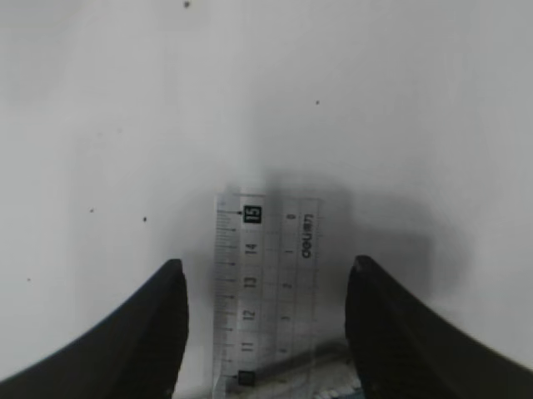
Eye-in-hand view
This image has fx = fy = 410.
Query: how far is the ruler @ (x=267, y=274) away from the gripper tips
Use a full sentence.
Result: The gap from the gripper tips to the ruler @ (x=267, y=274) is around 0.4 cm.
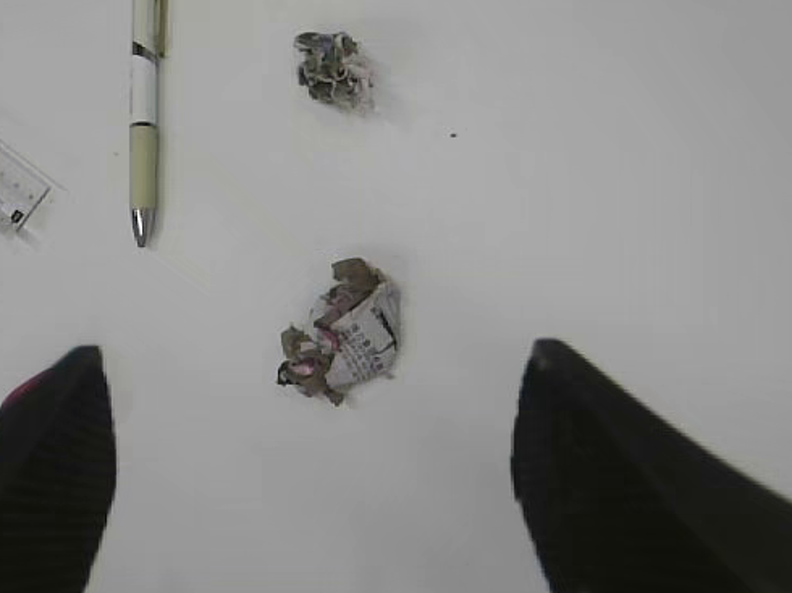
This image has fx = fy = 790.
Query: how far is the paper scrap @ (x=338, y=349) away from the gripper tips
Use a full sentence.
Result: The gap from the gripper tips to the paper scrap @ (x=338, y=349) is around 17.8 cm.
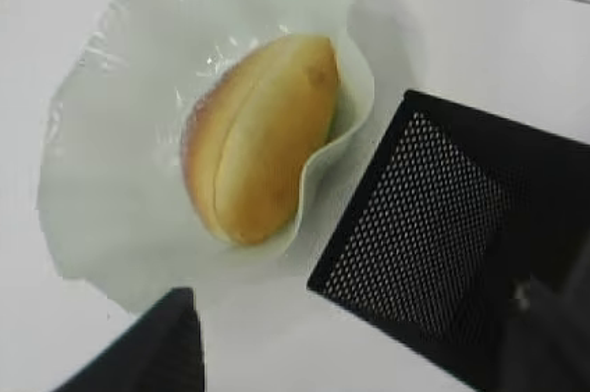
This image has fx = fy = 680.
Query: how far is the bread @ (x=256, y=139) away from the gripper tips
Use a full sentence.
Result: The gap from the gripper tips to the bread @ (x=256, y=139) is around 19.1 cm.
